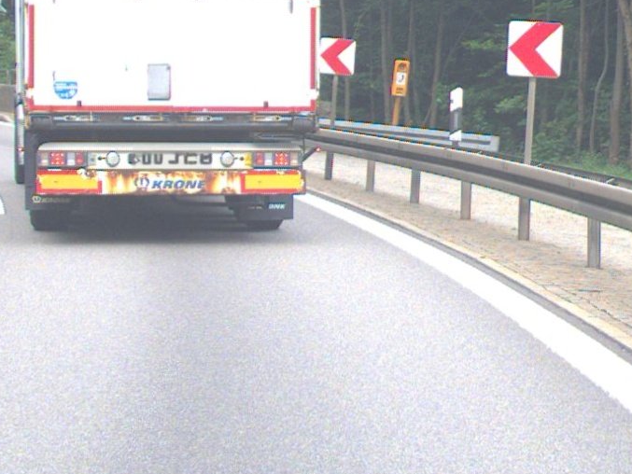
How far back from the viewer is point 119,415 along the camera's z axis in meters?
14.6

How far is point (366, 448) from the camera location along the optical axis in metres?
13.5

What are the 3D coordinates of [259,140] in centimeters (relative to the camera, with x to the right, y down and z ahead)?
(-53, -89, 2962)

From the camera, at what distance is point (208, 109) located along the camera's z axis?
2714 cm

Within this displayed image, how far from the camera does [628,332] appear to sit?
18983 mm

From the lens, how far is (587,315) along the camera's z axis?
809 inches

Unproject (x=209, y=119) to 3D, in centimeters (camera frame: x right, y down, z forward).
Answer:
(-90, -98, 2690)

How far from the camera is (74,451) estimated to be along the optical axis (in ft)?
43.6

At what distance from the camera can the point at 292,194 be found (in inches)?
1075

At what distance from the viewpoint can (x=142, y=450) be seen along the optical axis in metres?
13.3

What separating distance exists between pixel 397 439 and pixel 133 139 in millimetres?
14010

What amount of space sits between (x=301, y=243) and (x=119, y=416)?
1414 cm

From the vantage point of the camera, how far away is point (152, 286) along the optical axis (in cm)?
2310

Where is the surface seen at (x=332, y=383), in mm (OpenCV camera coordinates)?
(87, 734, 16207)
